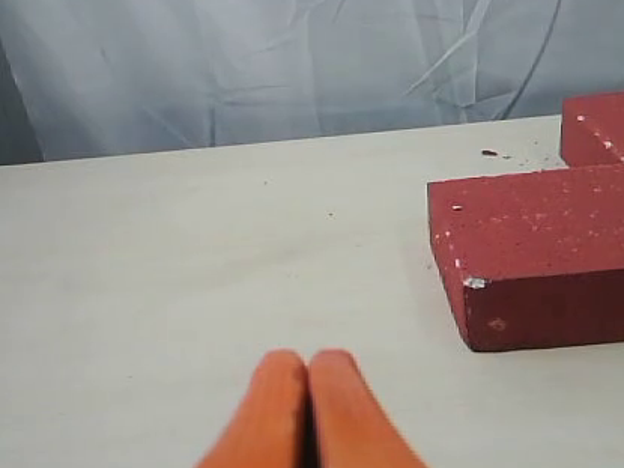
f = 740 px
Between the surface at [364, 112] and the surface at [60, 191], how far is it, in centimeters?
roughly 30.4 centimeters
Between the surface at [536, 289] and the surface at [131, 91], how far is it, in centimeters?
roughly 48.4 centimeters
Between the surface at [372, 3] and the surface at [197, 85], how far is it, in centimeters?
roughly 18.6 centimeters
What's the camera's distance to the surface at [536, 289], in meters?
roughly 0.388 meters
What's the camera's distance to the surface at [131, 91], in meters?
roughly 0.731 meters
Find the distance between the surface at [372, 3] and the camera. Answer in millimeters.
roughly 693 millimeters
